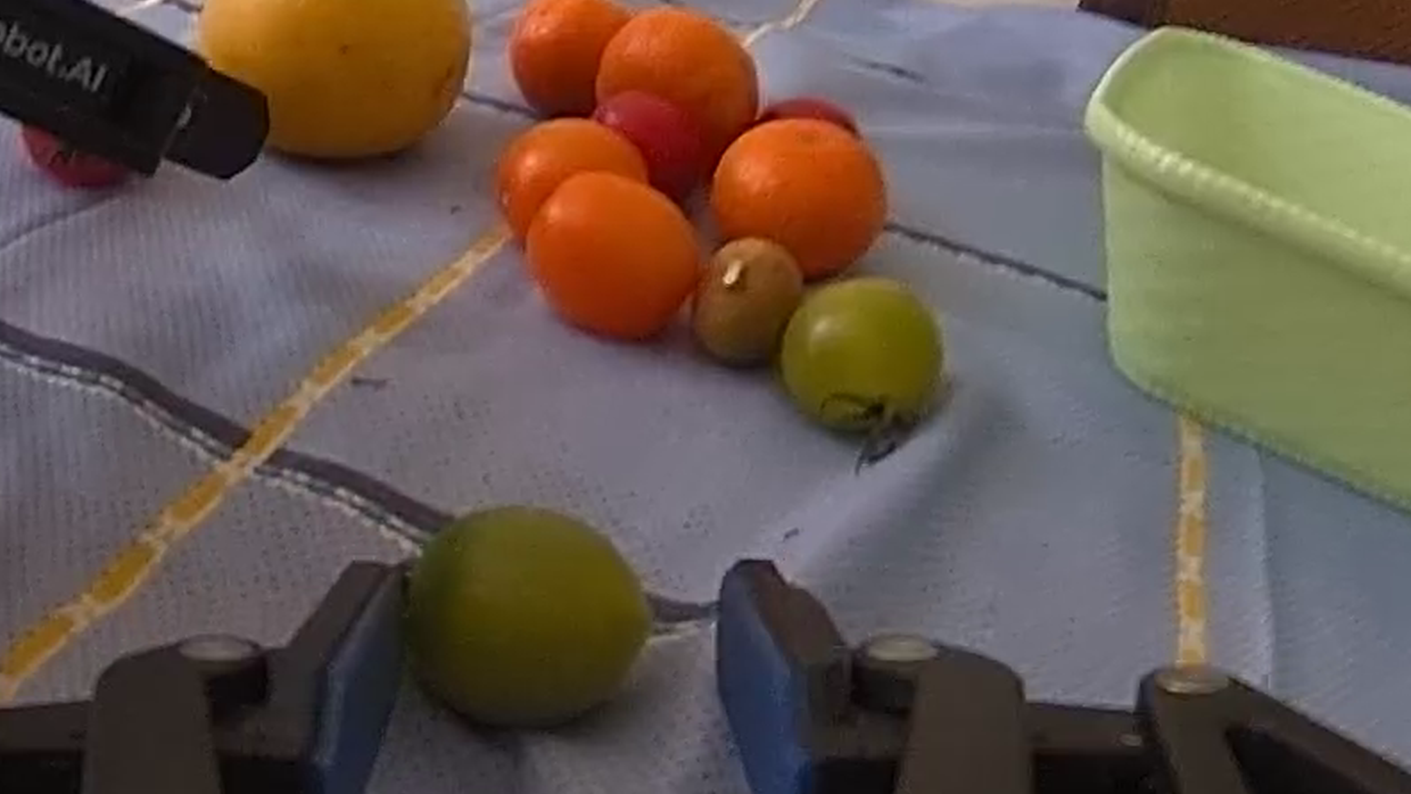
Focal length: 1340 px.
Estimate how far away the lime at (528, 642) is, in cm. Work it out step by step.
Actual span ≈ 2.8 cm
Edges: (528, 505), (528, 730)
Span in pixels = 730 - 505 = 225 px
Distance from the camera = focal length × actual span / span in pixels = 1340 × 2.8 / 225 = 16.7 cm
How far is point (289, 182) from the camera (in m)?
0.291
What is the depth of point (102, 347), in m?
0.224
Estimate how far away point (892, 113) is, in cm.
39.9
